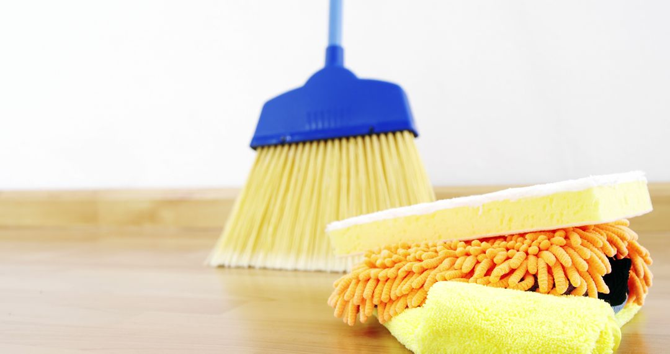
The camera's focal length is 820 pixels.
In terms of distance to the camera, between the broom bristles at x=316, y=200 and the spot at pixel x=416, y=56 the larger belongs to the spot at pixel x=416, y=56.
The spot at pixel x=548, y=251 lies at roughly 53.1 cm from the camera.
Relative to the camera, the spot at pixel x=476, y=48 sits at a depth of 125.2 cm.
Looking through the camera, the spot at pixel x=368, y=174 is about 97.7 cm away.
